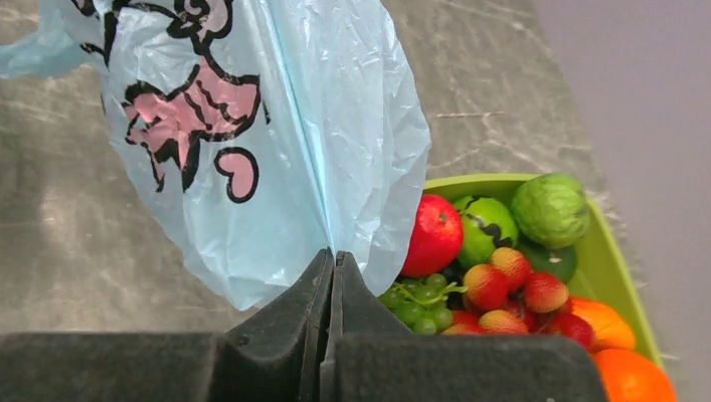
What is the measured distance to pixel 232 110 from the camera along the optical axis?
15.8 centimetres

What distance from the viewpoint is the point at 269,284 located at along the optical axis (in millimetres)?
160

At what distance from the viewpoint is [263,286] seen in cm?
16.1

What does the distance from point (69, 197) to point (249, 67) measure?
14.02 inches

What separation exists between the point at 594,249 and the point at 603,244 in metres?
0.012

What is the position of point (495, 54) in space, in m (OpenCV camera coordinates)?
(0.198, -0.208, 0.623)

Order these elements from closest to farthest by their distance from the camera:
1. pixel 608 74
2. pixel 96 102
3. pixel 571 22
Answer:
pixel 96 102 → pixel 608 74 → pixel 571 22

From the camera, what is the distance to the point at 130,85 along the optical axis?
0.538 feet

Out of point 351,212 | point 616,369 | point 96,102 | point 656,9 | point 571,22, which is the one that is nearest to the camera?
point 351,212

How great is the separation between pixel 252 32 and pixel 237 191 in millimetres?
56

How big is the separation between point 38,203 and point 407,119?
0.396 metres

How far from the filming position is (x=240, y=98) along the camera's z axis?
156 millimetres

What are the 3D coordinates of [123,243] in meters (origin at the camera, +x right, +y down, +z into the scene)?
(-0.222, 0.041, 0.412)

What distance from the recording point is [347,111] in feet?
0.513

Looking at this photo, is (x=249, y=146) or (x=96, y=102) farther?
(x=96, y=102)

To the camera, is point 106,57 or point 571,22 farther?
point 571,22

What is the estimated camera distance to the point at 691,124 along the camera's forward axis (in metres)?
0.484

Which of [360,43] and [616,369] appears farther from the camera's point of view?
[616,369]

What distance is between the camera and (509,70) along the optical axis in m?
0.619

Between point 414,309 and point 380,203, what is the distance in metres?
0.242

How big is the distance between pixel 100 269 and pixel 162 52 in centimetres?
31.4

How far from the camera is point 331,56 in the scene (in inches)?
6.17

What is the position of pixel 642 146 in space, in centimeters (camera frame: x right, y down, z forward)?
(35.5, -6.8, 54.1)
